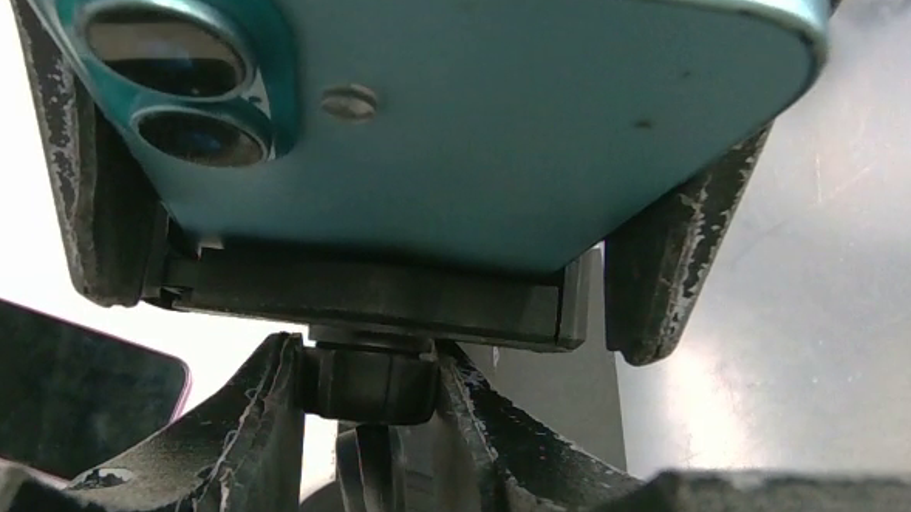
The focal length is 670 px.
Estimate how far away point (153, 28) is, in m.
0.059
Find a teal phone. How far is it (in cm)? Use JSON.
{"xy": [410, 78], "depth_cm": 6.7}
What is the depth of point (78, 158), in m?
0.086
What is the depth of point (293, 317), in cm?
11.6
